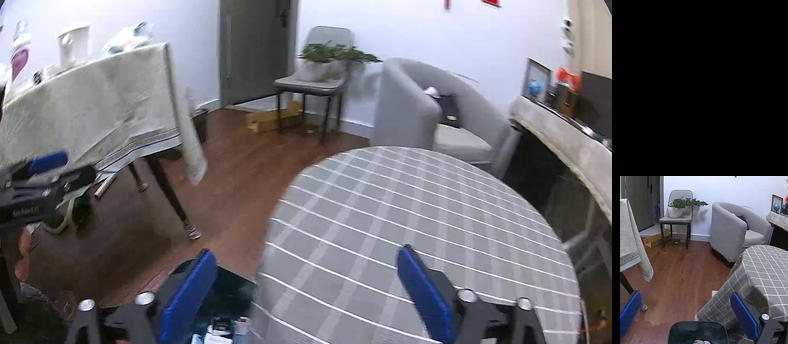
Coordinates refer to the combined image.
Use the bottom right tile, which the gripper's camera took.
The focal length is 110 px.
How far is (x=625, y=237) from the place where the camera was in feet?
1.18

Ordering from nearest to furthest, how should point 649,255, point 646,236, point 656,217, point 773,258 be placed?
1. point 773,258
2. point 649,255
3. point 646,236
4. point 656,217

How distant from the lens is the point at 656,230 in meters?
2.23

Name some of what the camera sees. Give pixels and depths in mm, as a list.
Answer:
- wood floor [678,278]: 1047 mm
- round tabletop [778,274]: 332 mm

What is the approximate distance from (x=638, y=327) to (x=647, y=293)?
324mm

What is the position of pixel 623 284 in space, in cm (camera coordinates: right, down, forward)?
(-44.2, 13.8, 50.5)

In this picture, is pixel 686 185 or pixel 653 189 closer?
pixel 686 185

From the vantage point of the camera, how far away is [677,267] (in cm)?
118.0

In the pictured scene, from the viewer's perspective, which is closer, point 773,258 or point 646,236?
point 773,258

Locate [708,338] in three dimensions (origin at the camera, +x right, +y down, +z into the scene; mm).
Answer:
(43, 413, 502)

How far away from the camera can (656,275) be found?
3.422ft

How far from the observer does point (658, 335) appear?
0.55 m

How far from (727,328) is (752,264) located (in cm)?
26.2

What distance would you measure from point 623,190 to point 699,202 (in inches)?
58.87

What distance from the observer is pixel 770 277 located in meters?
0.31

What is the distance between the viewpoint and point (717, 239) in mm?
1307

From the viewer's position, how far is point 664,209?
64.42 inches

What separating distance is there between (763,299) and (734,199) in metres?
1.67
